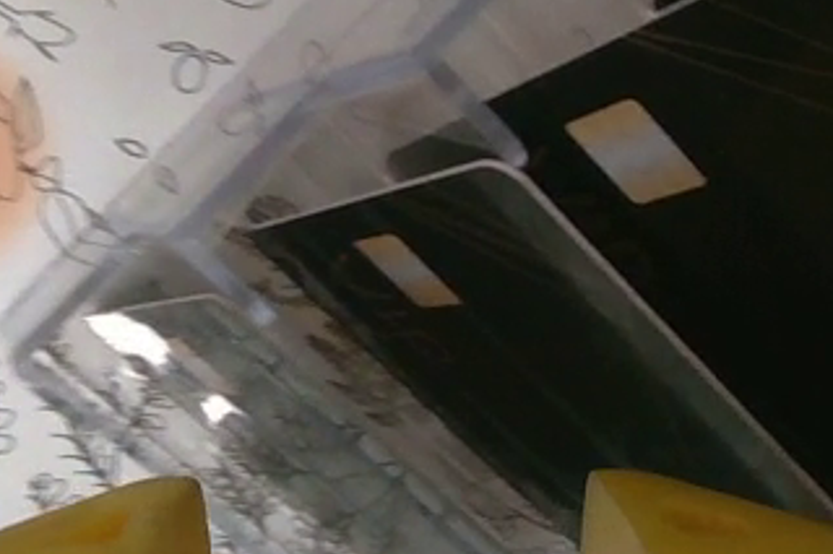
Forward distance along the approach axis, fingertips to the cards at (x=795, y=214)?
0.005 m.
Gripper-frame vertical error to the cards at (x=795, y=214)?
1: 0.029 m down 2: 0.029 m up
2
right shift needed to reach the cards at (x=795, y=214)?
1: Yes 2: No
1
